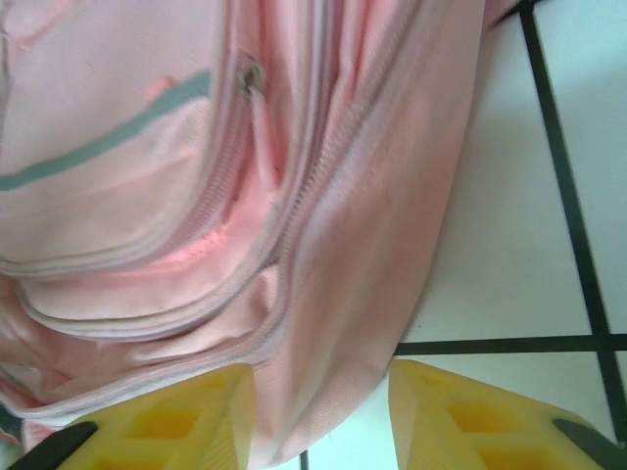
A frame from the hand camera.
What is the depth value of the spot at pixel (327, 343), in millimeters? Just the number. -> 113
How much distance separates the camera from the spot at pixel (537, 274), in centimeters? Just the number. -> 11
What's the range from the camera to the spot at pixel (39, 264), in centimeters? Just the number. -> 19
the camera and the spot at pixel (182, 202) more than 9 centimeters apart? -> yes
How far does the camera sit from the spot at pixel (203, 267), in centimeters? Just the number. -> 14
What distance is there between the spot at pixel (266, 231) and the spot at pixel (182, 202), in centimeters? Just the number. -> 3
